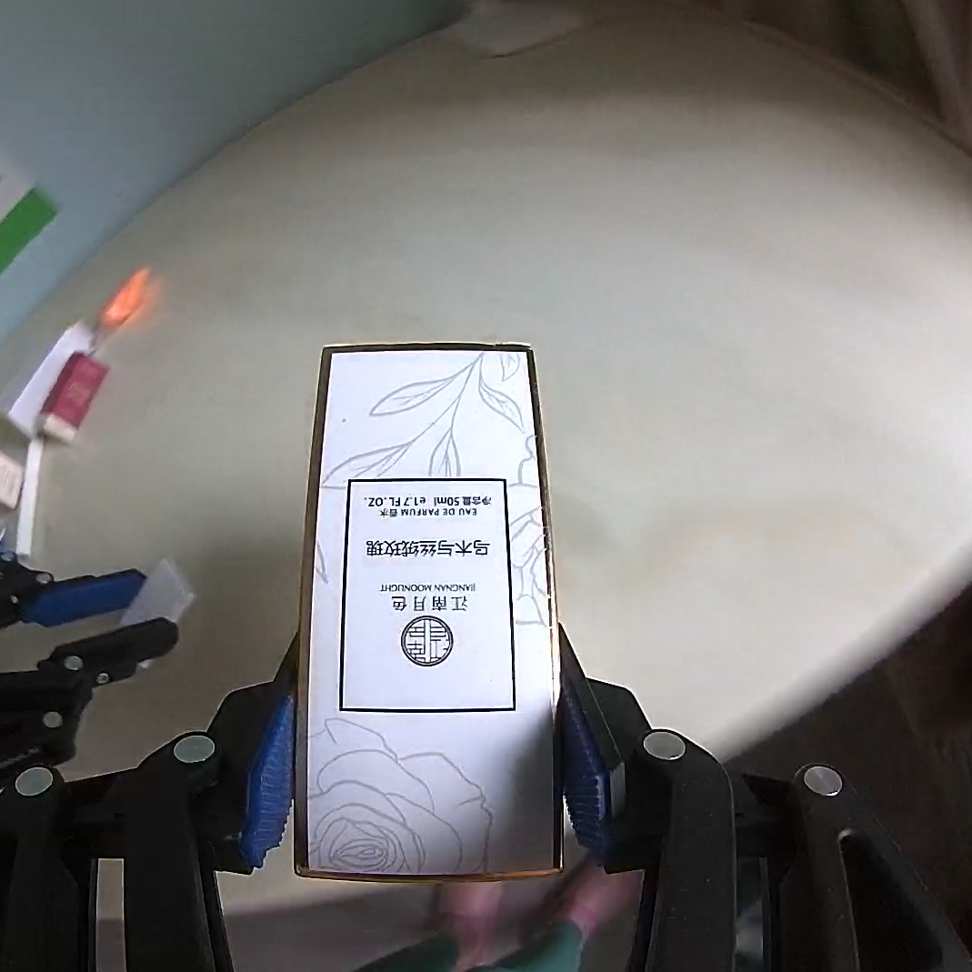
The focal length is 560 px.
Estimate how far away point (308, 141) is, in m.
0.43
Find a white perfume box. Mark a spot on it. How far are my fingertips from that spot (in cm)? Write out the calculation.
Where the fingertips would meet: at (432, 658), depth ≈ 12.9 cm
White perfume box: at (428, 616), depth ≈ 10.5 cm
Forward = object depth - fingertip depth = 10.5 - 12.9 = -2.4 cm
Right of the fingertips ≈ -0.1 cm
Down from the fingertips ≈ -1.5 cm
Total distance = √(forward² + right² + down²) = √((-2.4)² + (-0.1)² + (-1.5)²) = 2.8 cm
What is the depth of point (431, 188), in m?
0.32
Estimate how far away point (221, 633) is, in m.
0.24
